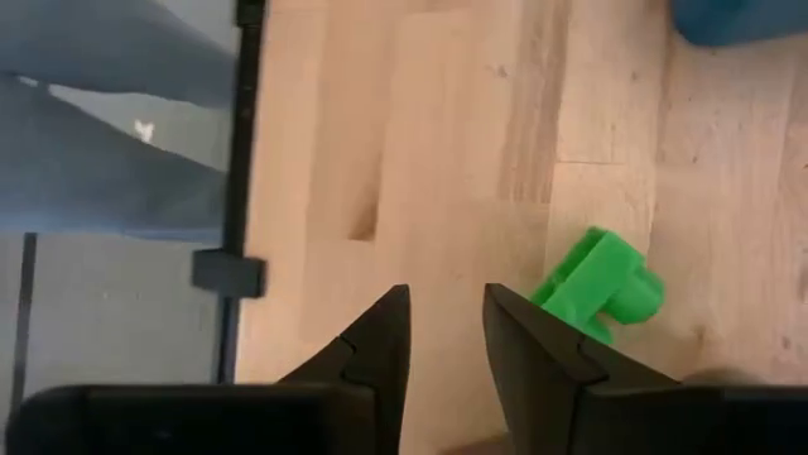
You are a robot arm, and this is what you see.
(1) Is the loose green brick located at (600, 295) still farther away than 1 inch along the line the tool tip is pointing? Write 1 for yes and 0 for no.
Solution: 1
(2) Say whether the loose green brick located at (600, 295) is left of the gripper. Write 1 for yes and 0 for no.
Solution: 0
